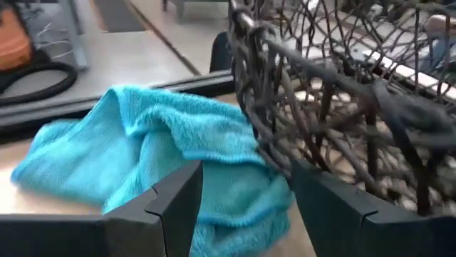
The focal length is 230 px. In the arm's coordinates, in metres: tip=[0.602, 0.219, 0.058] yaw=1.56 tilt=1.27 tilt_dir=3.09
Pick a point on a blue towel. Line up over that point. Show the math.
Blue towel: at (100, 156)
Where the gripper would land: (232, 230)
Offset right in the picture ≈ -0.102 m
Offset up in the picture ≈ 0.051 m
Picture right, in the arm's axes = (cos(yaw), sin(yaw)) = (cos(1.56), sin(1.56)) = (0.011, 1.000)
Picture up, in the arm's axes = (-sin(yaw), cos(yaw)) = (-1.000, 0.011)
Move = offset right × picture right + offset up × picture up = -0.102 × (0.011, 1.000) + 0.051 × (-1.000, 0.011) = (-0.052, -0.101) m
New position = tip + move = (0.602, 0.219) + (-0.052, -0.101) = (0.550, 0.118) m
Distance to move = √((-0.052)² + (-0.101)²) = 0.114 m
Lined up to begin with (within 0.02 m)? 0.114 ≥ 0.02, so no
